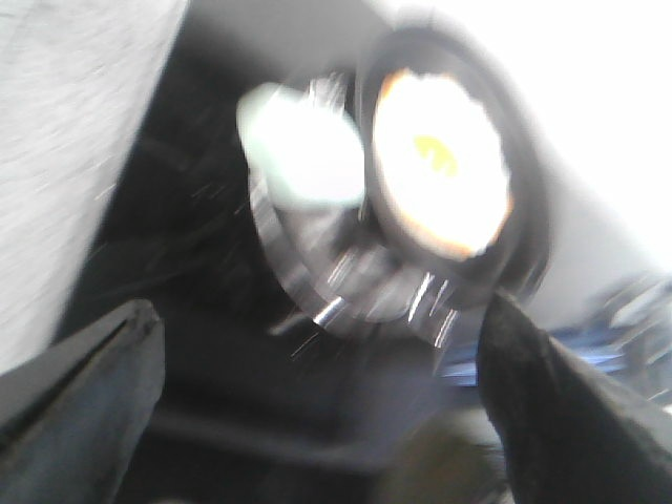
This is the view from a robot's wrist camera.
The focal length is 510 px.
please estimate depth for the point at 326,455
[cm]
28.1 cm
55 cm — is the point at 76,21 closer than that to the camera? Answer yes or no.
yes
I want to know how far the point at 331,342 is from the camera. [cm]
30.2 cm
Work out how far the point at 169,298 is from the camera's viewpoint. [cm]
24.4 cm
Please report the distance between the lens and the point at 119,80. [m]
0.258 m
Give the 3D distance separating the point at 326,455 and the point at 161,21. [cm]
25.3 cm
